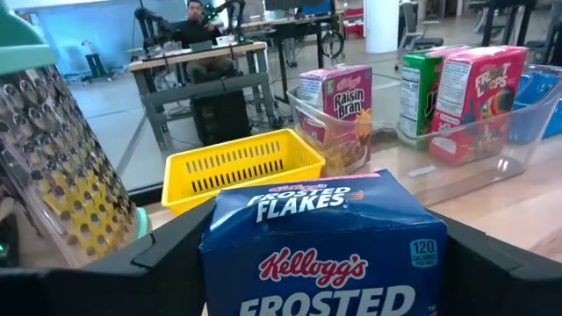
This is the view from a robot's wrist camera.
Prompt: Looking at this photo, what's the depth of point (222, 277)?
A) 75 mm
B) 146 mm
Response: A

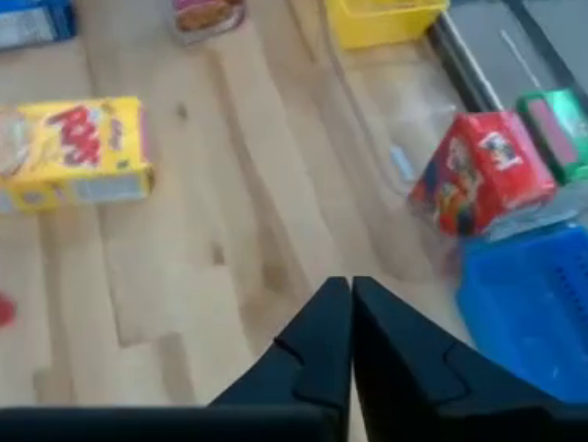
Prompt: Looking at this photo, what's the depth of point (133, 152)?
A) 101 mm
B) 398 mm
C) 200 mm
Response: B

